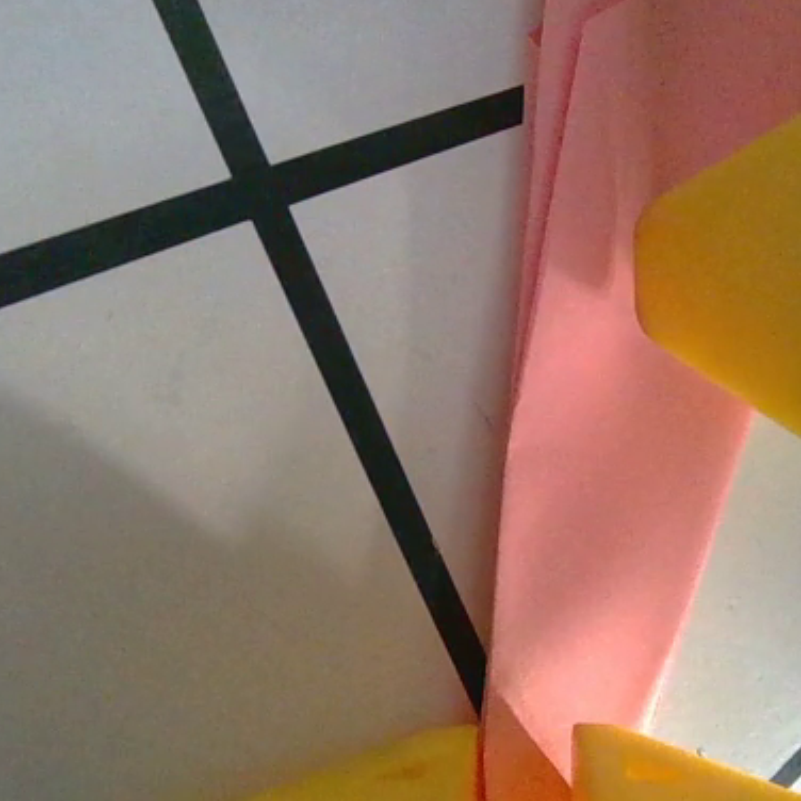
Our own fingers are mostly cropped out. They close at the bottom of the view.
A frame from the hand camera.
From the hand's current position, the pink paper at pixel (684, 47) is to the right.
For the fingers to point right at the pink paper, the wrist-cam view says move up.
